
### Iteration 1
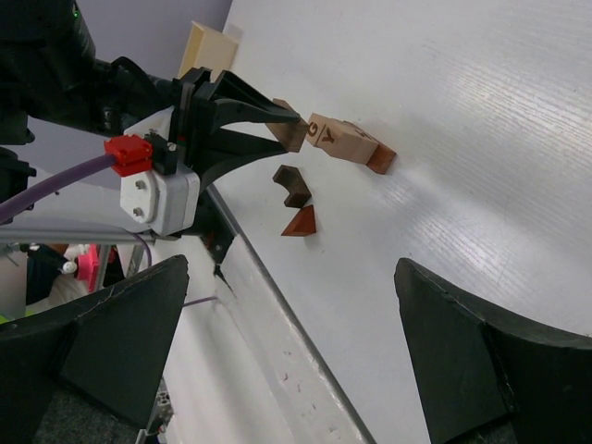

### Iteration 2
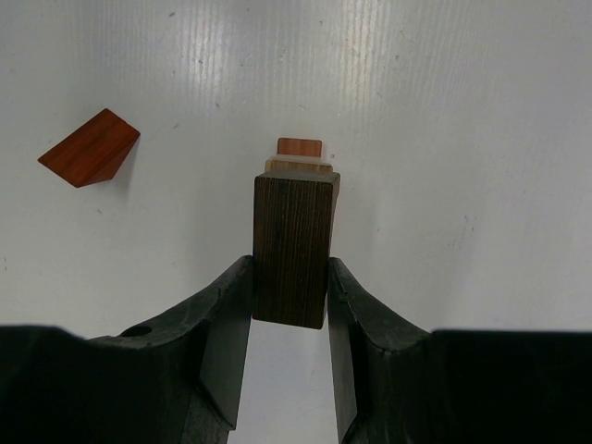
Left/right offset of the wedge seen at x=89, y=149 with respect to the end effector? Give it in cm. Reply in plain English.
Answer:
For the fingers to line up with the wedge seen at x=89, y=149, the hand should shift 13.6 cm to the left.
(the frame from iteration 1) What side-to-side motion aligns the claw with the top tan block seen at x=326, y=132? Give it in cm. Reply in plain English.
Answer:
The left/right gap between the gripper fingers and the top tan block seen at x=326, y=132 measures 2.8 cm to the right.
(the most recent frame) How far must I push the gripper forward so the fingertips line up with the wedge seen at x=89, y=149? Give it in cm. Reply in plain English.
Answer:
The wedge seen at x=89, y=149 lies ahead of the gripper tips, along the gripper axis, by 10.4 cm.
